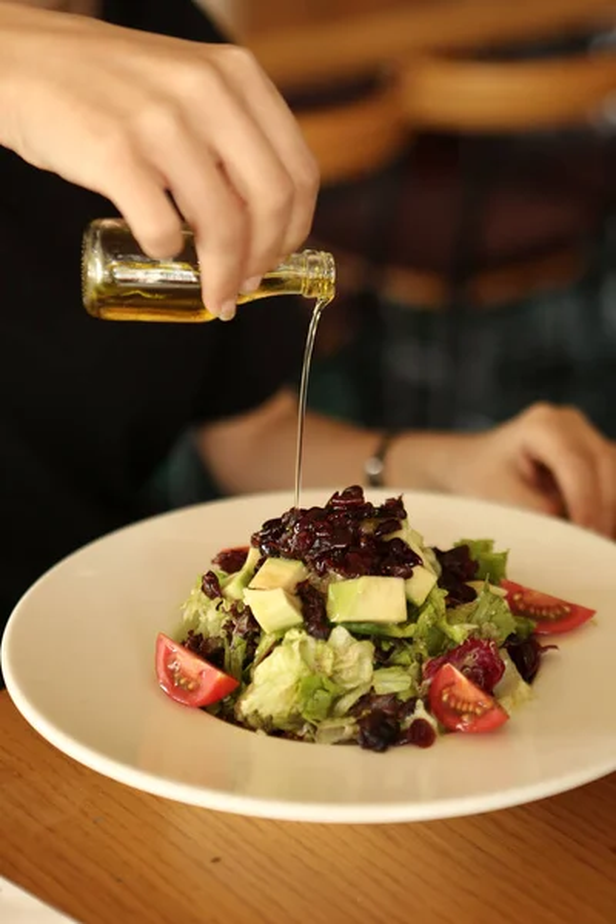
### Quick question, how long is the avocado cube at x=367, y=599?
0.032 metres

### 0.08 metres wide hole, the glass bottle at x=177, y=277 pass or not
Yes

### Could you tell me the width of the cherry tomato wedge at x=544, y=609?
0.017 metres

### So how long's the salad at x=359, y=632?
0.178 metres

